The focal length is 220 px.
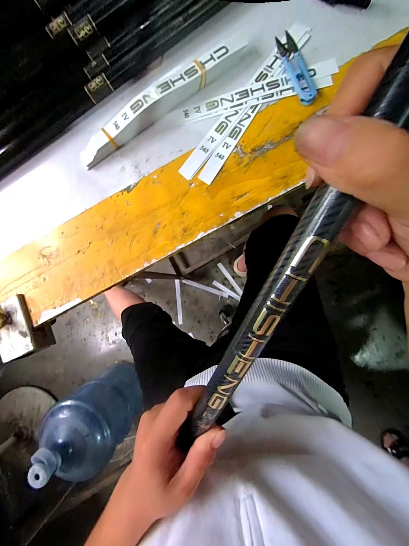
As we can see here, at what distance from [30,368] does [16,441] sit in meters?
0.323

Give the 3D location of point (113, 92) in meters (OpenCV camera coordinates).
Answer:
(-0.126, -0.250, 0.300)

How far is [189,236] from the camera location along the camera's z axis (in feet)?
0.921

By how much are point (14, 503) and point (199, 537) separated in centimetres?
145.5

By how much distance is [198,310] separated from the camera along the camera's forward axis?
1005mm

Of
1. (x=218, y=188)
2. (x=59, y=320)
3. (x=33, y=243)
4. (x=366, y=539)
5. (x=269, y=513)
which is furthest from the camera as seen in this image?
(x=59, y=320)

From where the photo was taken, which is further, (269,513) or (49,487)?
(49,487)

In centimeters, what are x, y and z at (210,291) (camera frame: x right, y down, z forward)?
(2.9, 8.4, 99.1)

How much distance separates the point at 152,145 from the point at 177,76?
0.085m

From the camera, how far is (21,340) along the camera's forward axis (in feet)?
0.979

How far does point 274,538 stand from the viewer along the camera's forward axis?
161 mm

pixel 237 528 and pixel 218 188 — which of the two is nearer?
pixel 237 528

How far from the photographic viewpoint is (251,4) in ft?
0.882

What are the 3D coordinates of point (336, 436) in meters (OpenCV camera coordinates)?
(0.140, 0.174, 0.230)

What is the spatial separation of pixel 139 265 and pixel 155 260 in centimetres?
2.2

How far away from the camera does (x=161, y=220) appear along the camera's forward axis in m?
0.285

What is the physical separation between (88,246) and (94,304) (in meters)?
0.871

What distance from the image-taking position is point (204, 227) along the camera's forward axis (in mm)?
278

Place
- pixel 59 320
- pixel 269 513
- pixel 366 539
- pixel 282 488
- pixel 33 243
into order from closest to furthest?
pixel 366 539, pixel 269 513, pixel 282 488, pixel 33 243, pixel 59 320

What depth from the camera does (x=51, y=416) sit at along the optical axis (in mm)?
696

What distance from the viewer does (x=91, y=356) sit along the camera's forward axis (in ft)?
3.600

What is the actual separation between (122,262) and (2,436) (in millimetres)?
1340
